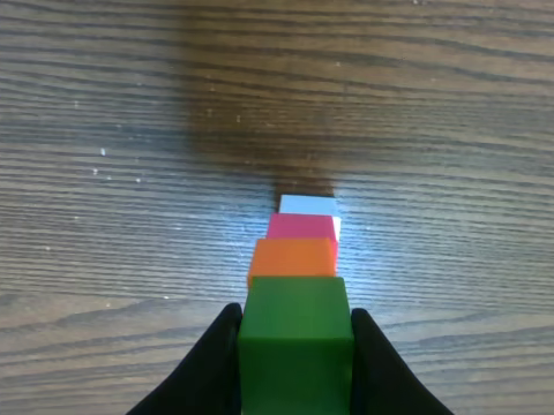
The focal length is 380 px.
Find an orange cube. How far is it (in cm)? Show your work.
Position in the image: (287, 257)
Opposite edges: (251, 262), (334, 260)
Apparent span = sqrt((334 - 251)^2 + (262 - 260)^2) = 83 px
True span ≈ 2.5 cm
Depth = focal length * true span / apparent span = 380 * 2.5 / 83 = 11.4 cm
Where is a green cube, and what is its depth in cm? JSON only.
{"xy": [294, 338], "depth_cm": 8.0}
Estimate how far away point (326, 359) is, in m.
0.07
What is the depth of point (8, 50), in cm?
16.1
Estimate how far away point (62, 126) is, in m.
0.17
